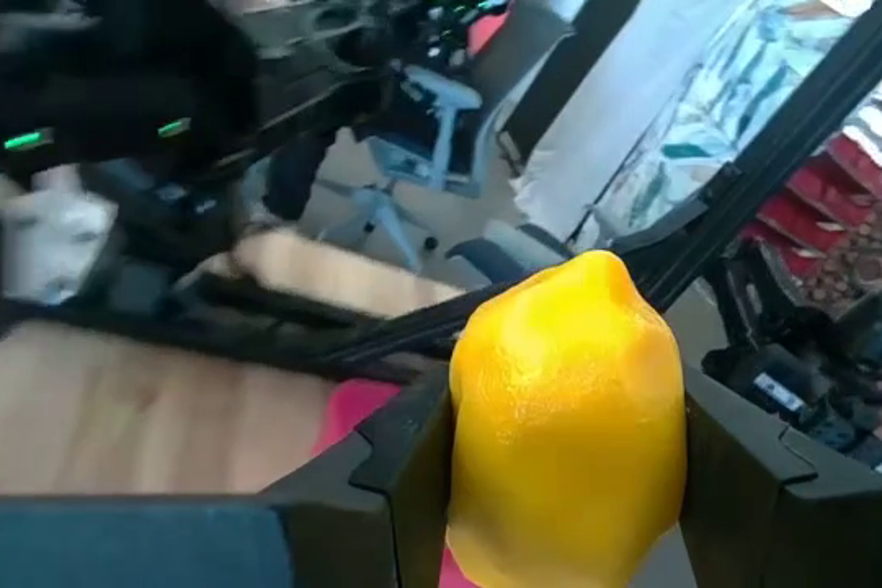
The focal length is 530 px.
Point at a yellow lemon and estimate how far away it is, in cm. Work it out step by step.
Position in the image: (567, 472)
Opposite edges: (456, 419), (683, 419)
Apparent size = 683 - 456 = 227 px
True size ≈ 3.7 cm
Depth = focal length · true size / apparent size = 530 · 3.7 / 227 = 8.6 cm
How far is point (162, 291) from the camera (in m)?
0.343
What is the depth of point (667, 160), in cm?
275.9
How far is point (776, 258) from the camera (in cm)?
69.6
